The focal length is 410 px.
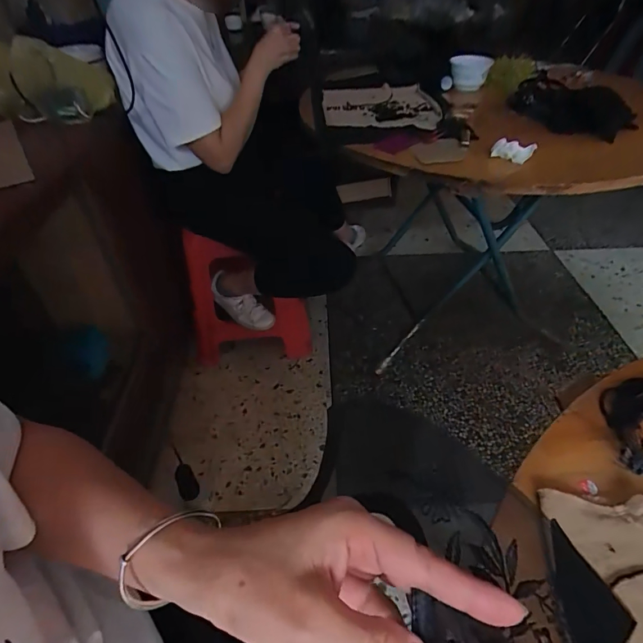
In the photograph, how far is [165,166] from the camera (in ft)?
3.209

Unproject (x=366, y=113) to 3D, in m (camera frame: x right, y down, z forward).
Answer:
(0.115, -0.529, 1.045)

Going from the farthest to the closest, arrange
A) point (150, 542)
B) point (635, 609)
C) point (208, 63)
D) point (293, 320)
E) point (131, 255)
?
point (293, 320) > point (131, 255) > point (208, 63) > point (635, 609) > point (150, 542)

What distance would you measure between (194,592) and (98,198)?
2.987 ft

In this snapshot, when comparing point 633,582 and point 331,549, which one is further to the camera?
point 633,582

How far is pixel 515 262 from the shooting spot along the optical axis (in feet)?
5.832

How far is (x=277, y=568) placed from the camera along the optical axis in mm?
180

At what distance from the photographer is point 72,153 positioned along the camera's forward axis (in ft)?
2.808

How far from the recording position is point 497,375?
1355mm

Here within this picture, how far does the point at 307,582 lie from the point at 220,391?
1.195 meters

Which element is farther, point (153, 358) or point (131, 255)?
point (153, 358)

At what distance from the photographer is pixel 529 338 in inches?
54.51

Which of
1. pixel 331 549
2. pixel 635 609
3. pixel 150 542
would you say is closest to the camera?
pixel 331 549

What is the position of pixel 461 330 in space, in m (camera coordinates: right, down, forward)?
(0.485, 0.032, 1.423)

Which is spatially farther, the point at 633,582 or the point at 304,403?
the point at 304,403

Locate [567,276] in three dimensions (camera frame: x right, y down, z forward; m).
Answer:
(1.013, -0.184, 1.690)

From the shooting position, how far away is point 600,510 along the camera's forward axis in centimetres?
31.5

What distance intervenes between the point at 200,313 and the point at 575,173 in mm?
1033

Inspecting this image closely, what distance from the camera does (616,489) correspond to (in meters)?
0.329

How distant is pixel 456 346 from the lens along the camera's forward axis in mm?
1441

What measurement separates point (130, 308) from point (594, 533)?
1.108m

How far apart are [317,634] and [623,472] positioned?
306 mm

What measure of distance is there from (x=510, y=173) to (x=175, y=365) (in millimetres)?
1033
